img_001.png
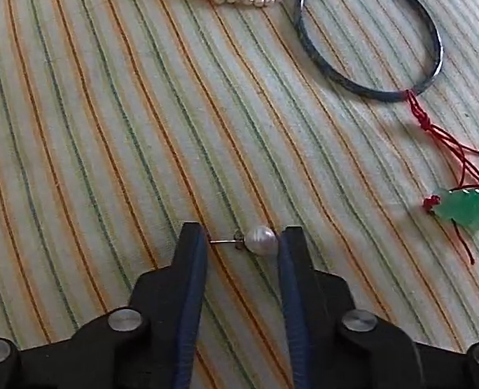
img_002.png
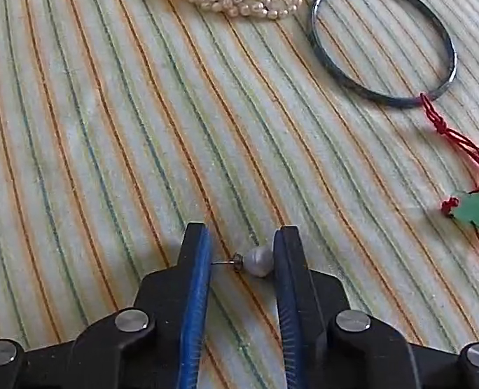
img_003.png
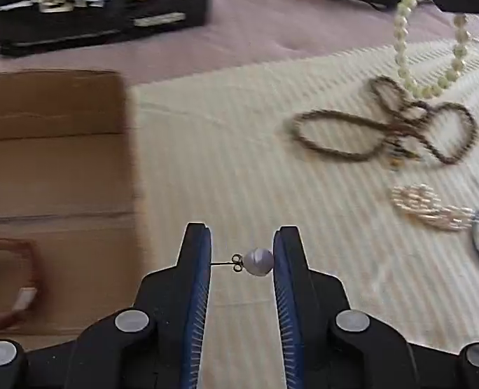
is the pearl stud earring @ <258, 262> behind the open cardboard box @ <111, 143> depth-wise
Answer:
No
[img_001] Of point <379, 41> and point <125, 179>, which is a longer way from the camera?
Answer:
The farther one is point <379, 41>.
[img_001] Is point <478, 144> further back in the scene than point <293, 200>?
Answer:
Yes
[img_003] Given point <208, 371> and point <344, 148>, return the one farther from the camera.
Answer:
Point <344, 148> sits farther back.
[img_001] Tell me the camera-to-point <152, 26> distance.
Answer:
It's roughly 0.145 m from the lens.
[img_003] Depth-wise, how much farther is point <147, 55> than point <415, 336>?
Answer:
0.145 m behind.
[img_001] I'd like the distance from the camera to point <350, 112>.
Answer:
About 0.151 m from the camera.
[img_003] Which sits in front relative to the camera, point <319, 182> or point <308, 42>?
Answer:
Closer: point <319, 182>
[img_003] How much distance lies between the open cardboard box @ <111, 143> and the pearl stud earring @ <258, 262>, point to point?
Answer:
Best guess: 0.221 m.
